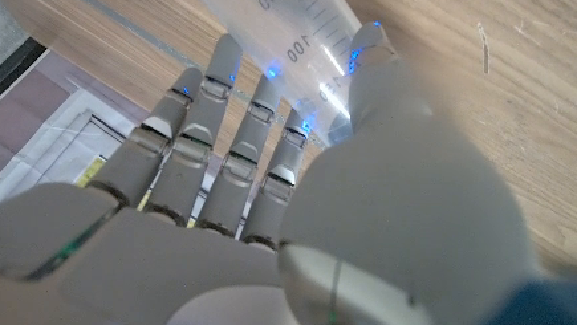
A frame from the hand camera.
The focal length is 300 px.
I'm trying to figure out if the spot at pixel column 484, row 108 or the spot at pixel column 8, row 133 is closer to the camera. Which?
the spot at pixel column 484, row 108
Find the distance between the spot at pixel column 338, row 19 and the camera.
~11.9 cm
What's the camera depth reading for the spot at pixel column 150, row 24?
~32.4 cm
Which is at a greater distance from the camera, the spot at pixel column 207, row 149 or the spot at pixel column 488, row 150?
the spot at pixel column 488, row 150
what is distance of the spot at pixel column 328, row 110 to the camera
~13.9 cm
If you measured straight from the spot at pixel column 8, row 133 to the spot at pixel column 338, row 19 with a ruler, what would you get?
~65.0 cm
